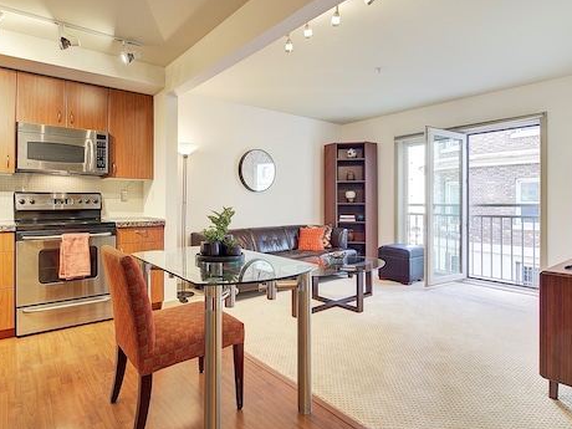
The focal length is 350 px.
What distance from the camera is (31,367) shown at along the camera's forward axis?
7.72 ft

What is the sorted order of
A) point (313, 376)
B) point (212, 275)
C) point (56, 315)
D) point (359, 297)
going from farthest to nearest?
point (359, 297) > point (56, 315) > point (313, 376) > point (212, 275)

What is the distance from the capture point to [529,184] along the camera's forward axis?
5437mm

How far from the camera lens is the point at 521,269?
18.0ft

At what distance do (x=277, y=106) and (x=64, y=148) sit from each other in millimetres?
3004

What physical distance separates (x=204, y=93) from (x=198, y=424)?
12.7ft

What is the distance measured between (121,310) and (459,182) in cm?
481

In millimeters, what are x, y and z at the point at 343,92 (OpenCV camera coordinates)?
(748, -1611, 4652)

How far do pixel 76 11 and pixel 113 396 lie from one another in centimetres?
262

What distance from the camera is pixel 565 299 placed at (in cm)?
212

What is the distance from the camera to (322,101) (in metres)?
5.03

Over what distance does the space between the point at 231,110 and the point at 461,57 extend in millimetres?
2881

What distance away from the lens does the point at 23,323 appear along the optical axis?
2847 mm

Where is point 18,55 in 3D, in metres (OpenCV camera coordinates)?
(-2.19, -1.30, 2.70)

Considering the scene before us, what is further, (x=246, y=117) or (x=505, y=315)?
(x=246, y=117)

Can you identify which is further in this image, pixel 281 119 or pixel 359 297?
pixel 281 119

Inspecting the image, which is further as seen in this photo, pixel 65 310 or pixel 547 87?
pixel 547 87

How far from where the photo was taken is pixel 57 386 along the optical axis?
83.9 inches

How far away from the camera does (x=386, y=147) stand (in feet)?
19.4

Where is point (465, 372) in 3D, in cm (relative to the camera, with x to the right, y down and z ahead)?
(119, 105, 249)

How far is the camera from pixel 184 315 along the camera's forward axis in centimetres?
193

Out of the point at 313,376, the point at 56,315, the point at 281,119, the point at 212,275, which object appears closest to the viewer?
the point at 212,275

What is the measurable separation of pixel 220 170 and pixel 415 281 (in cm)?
314
